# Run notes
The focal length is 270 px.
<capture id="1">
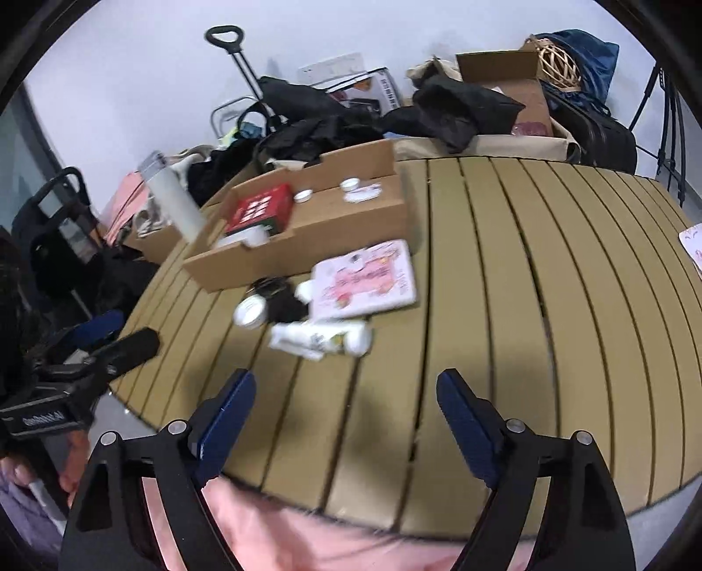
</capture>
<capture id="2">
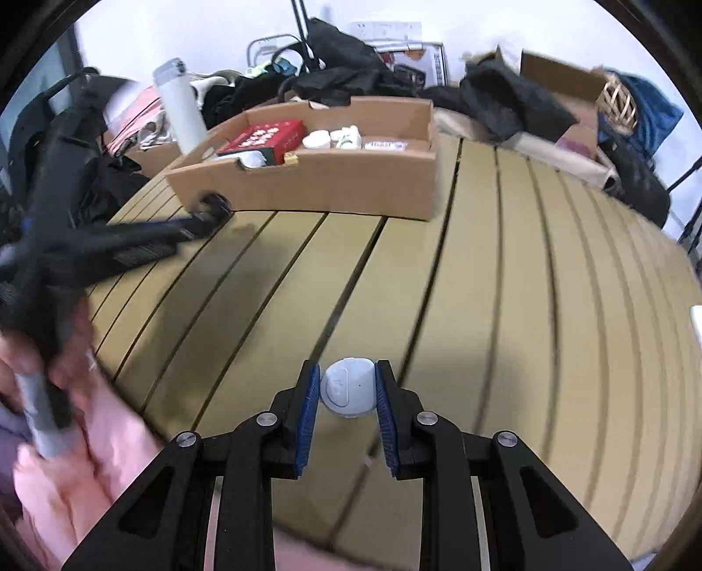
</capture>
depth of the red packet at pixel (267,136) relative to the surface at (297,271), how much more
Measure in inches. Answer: 4.6 inches
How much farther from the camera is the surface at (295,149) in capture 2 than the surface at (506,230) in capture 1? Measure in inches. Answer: 3.2 inches
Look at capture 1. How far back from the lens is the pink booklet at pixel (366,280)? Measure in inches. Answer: 10.3 inches
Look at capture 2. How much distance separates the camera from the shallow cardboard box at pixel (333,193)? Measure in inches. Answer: 9.5 inches
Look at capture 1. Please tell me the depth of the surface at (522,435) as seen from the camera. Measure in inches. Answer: 2.5 inches
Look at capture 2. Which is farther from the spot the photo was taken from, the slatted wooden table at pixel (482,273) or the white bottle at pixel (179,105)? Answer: The white bottle
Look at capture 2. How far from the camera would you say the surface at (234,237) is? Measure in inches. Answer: 10.5 inches
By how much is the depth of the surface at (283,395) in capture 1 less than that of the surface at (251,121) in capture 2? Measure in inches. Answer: 5.3 inches
